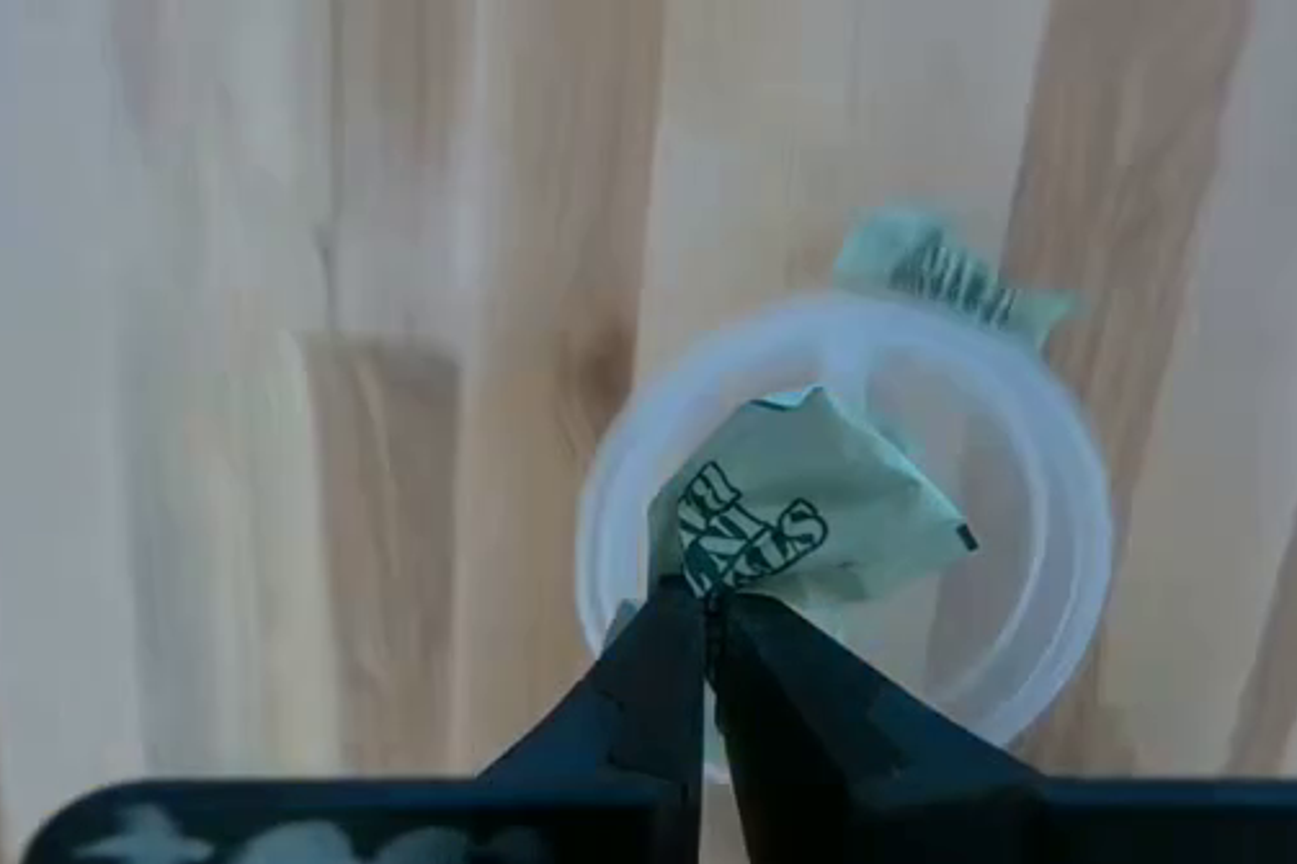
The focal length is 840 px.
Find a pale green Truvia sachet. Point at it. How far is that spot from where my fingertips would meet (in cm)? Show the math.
Where the fingertips would meet: at (720, 619), depth ≈ 11.0 cm
Pale green Truvia sachet: at (903, 259), depth ≈ 20.3 cm
Forward = object depth - fingertip depth = 20.3 - 11.0 = 9.3 cm
Right of the fingertips ≈ 5.3 cm
Down from the fingertips ≈ -7.1 cm
Total distance = √(forward² + right² + down²) = √(9.3² + 5.3² + (-7.1)²) = 12.8 cm
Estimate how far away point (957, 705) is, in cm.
23.1
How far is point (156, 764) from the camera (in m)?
0.239
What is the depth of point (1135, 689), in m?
0.232
